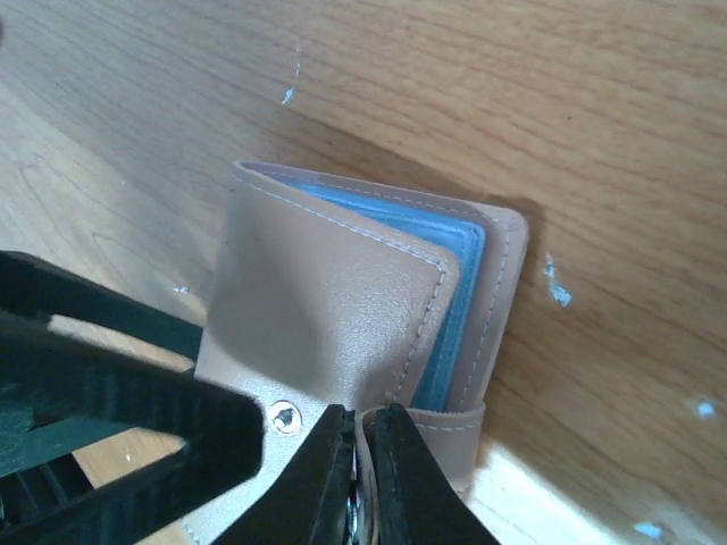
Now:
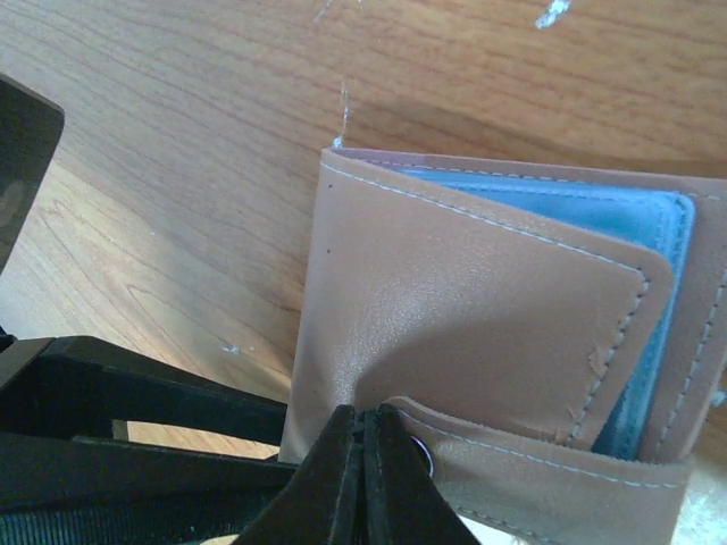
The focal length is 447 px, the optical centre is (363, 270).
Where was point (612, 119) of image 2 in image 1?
[495, 70]
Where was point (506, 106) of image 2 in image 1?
[419, 60]
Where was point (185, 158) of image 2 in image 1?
[160, 111]
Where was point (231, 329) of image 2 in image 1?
[182, 270]
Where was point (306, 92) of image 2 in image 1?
[267, 51]
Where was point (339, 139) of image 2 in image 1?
[290, 90]
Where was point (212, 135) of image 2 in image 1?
[186, 90]
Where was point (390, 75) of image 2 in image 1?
[334, 36]
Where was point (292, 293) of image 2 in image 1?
hidden
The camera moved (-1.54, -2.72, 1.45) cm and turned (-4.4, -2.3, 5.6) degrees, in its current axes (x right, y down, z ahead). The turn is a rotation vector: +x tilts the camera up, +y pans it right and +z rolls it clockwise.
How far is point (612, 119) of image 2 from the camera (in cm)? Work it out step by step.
Same point in image 1: (495, 70)
Lens distortion: small
Corrected for the turn = (495, 70) rotated by (4.4, 2.3, -5.6) degrees = (497, 11)
Disparity in x = 497 − 612 = -115 px
Pixels from centre = 497 − 363 = 134 px
Depth = (focal length × move right − pixels from centre × move ahead) ÷ disparity = (447 × (-1.54) − 134 × 1.45) ÷ (-115) = (-688.38 − 194.3) ÷ (-115) = -882.68 ÷ (-115) = 7.7 cm
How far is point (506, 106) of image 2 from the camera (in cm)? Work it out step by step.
Same point in image 1: (419, 60)
Lens distortion: small
Corrected for the turn = (419, 60) rotated by (4.4, 2.3, -5.6) degrees = (416, 10)
Disparity in y = 10 − 106 = -96 px
Pixels from centre = 10 − 270 = -260 px
Depth = (focal length × move down − pixels from centre × move ahead) ÷ disparity = (447 × (-2.72) − (-260) × 1.45) ÷ (-96) = (-1215.84 − (-377)) ÷ (-96) = -838.84 ÷ (-96) = 8.7 cm
